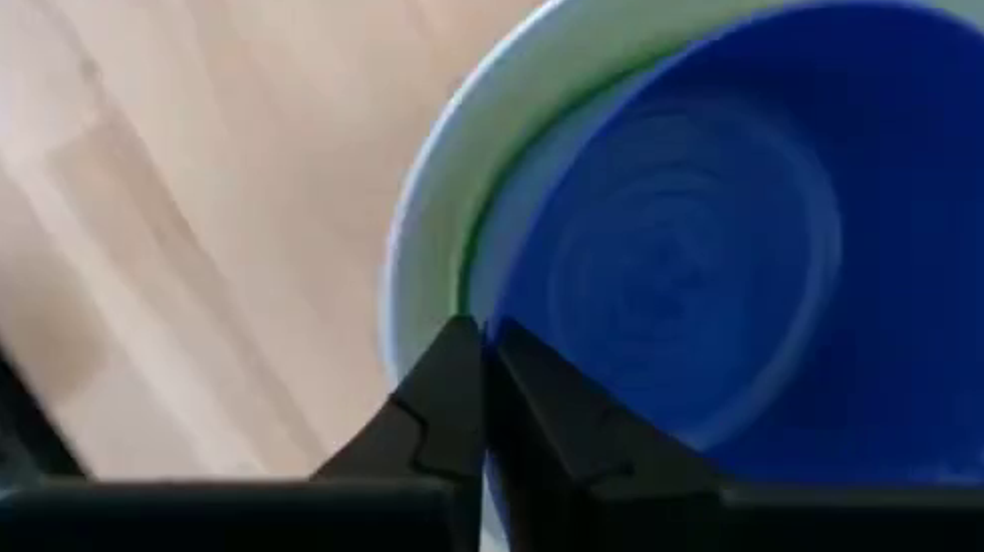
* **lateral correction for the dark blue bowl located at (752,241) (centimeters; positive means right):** 6.8
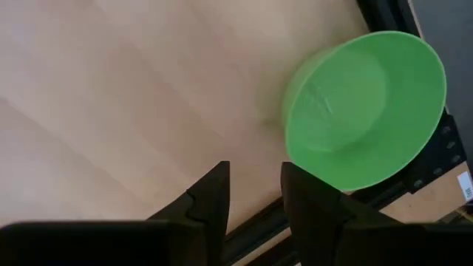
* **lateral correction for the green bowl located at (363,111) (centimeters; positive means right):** 10.2
